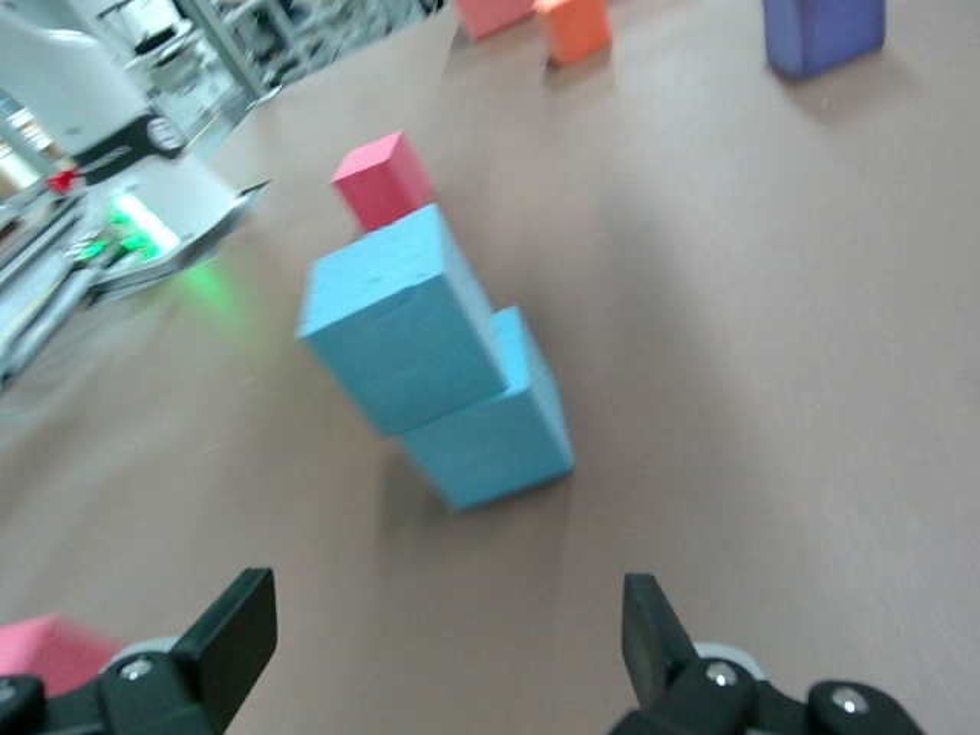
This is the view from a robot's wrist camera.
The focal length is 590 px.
Give the distance from the end effector fingertips to the purple cube. A rough figure will do. Tell me briefly.

About 0.45m.

